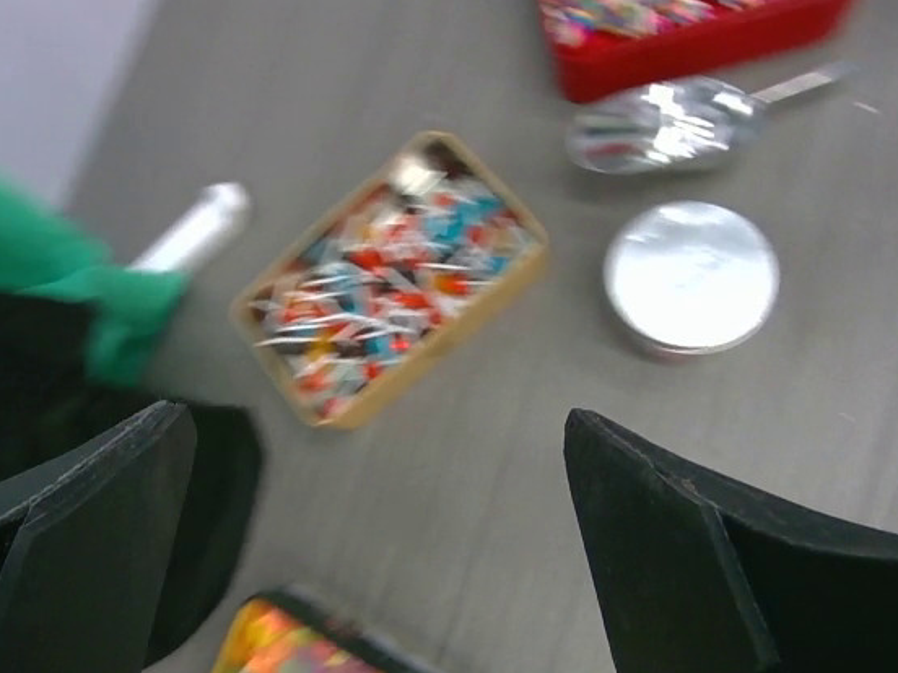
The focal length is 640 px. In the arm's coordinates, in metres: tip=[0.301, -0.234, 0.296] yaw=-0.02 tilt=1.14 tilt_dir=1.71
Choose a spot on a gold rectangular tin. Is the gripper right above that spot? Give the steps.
Gold rectangular tin: pixel (440, 347)
Where the gripper would land: (528, 464)
Error right in the image ≈ -0.052 m
Error up in the image ≈ 0.078 m
Image right, in the arm's axes = (cos(yaw), sin(yaw)) = (cos(-0.02), sin(-0.02)) = (1.000, -0.020)
Image up, in the arm's axes = (-sin(yaw), cos(yaw)) = (0.020, 1.000)
Move = error right × image right + error up × image up = -0.052 × (1.000, -0.020) + 0.078 × (0.020, 1.000) = (-0.050, 0.079) m
Goal = tip + move = (0.301, -0.234) + (-0.050, 0.079) = (0.251, -0.155) m
Length of the move = √((-0.050)² + 0.079²) = 0.093 m
Lined up (within 0.02 m)? 0.093 ≥ 0.02, so no
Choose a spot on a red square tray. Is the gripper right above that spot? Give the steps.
Red square tray: pixel (684, 56)
Where the gripper would land: (528, 464)
Error right in the image ≈ 0.119 m
Error up in the image ≈ 0.253 m
Image right, in the arm's axes = (cos(yaw), sin(yaw)) = (cos(-0.02), sin(-0.02)) = (1.000, -0.020)
Image up, in the arm's axes = (-sin(yaw), cos(yaw)) = (0.020, 1.000)
Move = error right × image right + error up × image up = 0.119 × (1.000, -0.020) + 0.253 × (0.020, 1.000) = (0.124, 0.251) m
Goal = tip + move = (0.301, -0.234) + (0.124, 0.251) = (0.425, 0.017) m
Length of the move = √(0.124² + 0.251²) = 0.280 m
Lined up (within 0.02 m)? 0.280 ≥ 0.02, so no
